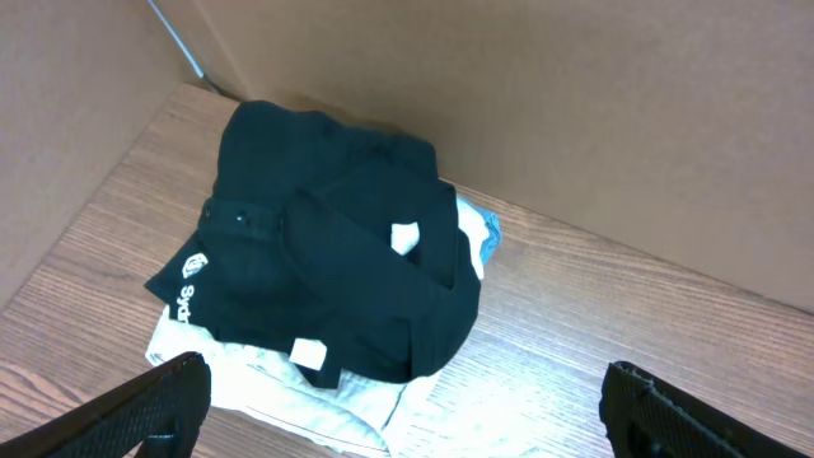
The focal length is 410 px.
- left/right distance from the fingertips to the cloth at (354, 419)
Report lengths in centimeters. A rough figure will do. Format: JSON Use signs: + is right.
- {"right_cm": -5}
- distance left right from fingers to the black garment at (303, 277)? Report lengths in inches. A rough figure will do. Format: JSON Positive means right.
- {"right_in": -3}
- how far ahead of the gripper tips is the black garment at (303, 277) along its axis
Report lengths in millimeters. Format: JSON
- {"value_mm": 201}
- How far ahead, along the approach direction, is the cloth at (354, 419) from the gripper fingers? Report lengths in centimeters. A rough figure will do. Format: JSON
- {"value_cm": 18}
